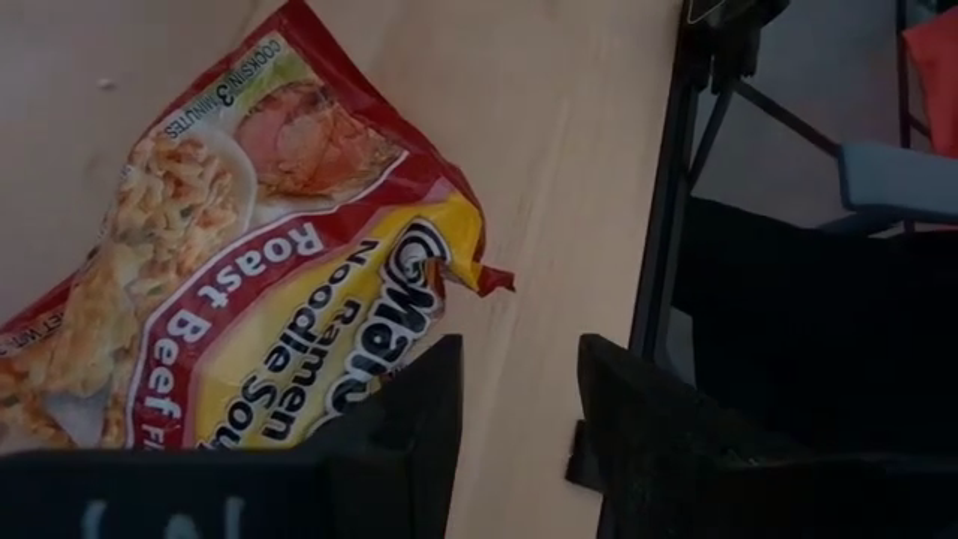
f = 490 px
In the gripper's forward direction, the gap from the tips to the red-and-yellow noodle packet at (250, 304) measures 0.014 metres.
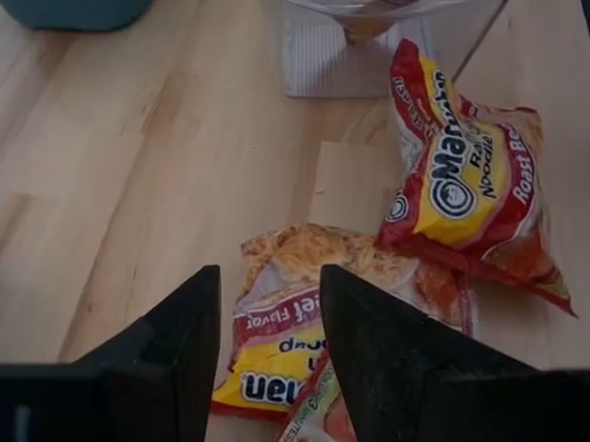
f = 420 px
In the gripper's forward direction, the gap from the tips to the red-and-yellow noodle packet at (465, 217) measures 0.092 metres.
